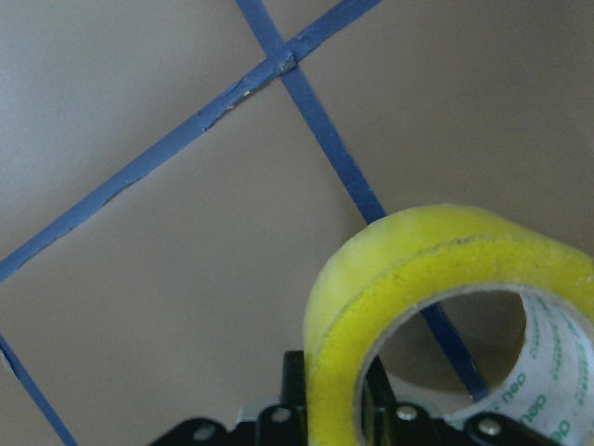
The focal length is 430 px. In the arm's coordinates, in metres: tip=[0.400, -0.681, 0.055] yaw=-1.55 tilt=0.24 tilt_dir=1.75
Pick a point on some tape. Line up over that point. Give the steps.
Tape: pixel (418, 257)
Spot straight below the gripper: (330, 379)
Gap right in the picture ≈ 0.029 m
Gap up in the picture ≈ 0.052 m
Picture right, in the arm's axes = (cos(yaw), sin(yaw)) = (cos(-1.55), sin(-1.55)) = (0.021, -1.000)
Picture up, in the arm's axes = (-sin(yaw), cos(yaw)) = (1.000, 0.021)
Move = gap right × picture right + gap up × picture up = 0.029 × (0.021, -1.000) + 0.052 × (1.000, 0.021) = (0.053, -0.028) m
New position = tip + move = (0.400, -0.681) + (0.053, -0.028) = (0.453, -0.709) m
Distance to move = √(0.053² + (-0.028)²) = 0.060 m
Lined up to begin with (within 0.02 m)? 0.060 ≥ 0.02, so no
